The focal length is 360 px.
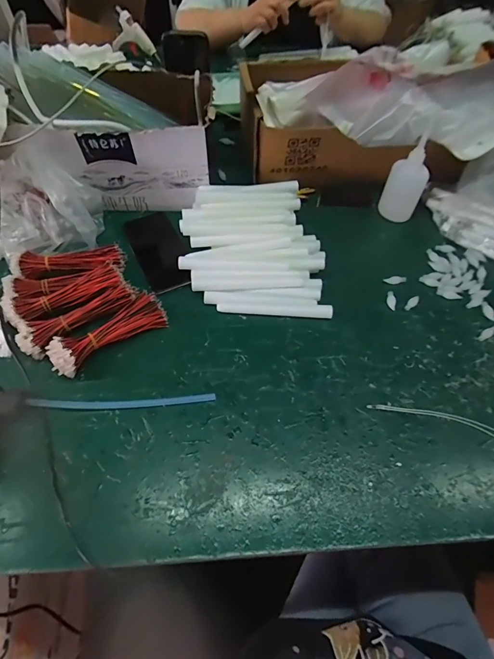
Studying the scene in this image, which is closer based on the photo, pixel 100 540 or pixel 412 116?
pixel 100 540

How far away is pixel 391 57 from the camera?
0.625 metres

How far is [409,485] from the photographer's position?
37.3 cm

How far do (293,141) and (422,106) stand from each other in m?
0.179

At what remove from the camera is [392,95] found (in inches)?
19.37

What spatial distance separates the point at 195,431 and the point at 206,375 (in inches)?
2.70

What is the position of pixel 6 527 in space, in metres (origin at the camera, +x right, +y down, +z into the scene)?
(-0.228, 0.188, 0.346)

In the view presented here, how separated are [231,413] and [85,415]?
0.534 ft

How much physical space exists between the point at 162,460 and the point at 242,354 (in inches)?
6.00

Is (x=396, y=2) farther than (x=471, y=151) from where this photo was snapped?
Yes

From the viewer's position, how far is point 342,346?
0.463m

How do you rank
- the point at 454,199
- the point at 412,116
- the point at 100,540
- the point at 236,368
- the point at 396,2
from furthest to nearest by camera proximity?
the point at 396,2 → the point at 454,199 → the point at 412,116 → the point at 236,368 → the point at 100,540

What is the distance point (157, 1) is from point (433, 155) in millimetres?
2044

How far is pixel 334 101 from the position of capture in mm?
536

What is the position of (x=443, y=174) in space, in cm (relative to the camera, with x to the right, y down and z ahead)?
(30.9, -24.5, 57.5)

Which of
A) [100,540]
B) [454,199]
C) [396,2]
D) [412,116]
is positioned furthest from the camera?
[396,2]

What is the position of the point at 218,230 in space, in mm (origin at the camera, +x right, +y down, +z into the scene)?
(-41, -144, 529)

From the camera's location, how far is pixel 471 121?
473 millimetres

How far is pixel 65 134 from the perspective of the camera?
0.486 metres

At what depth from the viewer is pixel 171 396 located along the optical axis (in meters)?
0.421

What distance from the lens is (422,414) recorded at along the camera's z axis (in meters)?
0.406

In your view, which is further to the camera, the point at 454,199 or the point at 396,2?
the point at 396,2

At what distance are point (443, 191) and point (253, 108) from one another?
0.334 m
